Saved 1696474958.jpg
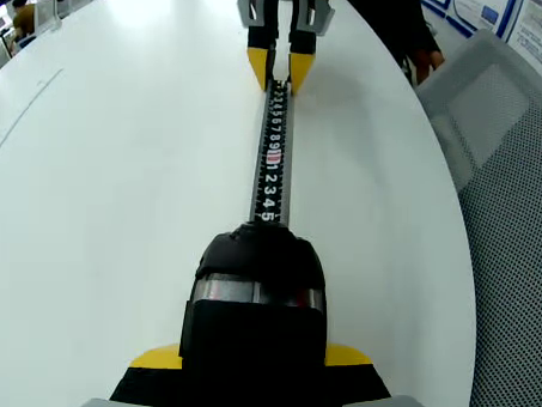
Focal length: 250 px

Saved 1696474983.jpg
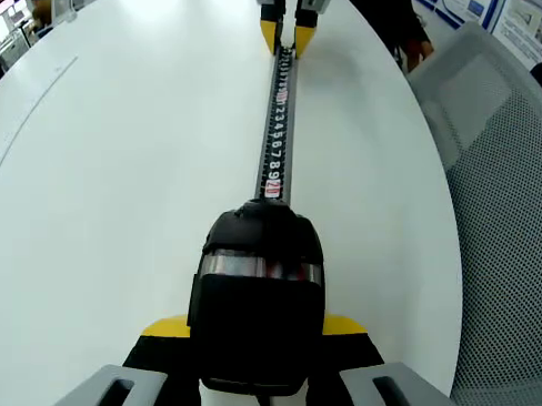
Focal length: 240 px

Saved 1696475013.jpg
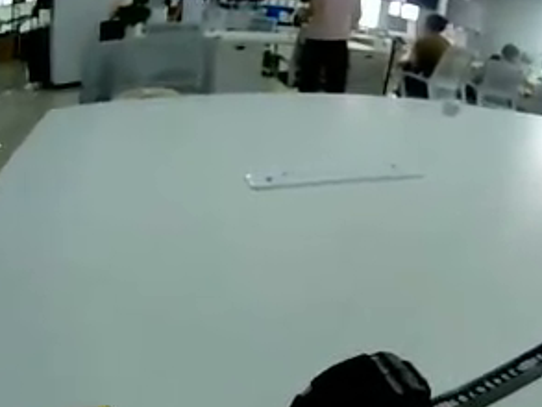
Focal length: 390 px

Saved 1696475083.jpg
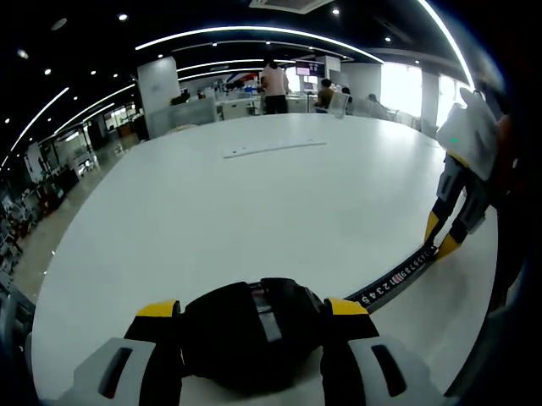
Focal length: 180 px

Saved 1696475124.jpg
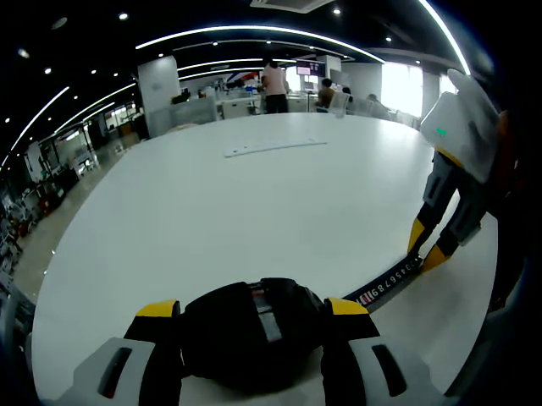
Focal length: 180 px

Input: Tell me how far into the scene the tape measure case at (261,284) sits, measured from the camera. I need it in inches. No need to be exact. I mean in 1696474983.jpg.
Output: It's 3 inches away.
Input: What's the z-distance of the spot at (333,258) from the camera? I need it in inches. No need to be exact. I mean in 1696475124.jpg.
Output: Looks like 7 inches.
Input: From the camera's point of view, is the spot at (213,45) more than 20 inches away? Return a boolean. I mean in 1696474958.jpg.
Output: false
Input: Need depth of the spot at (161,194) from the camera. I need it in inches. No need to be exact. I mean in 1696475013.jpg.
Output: I'd estimate 21 inches.
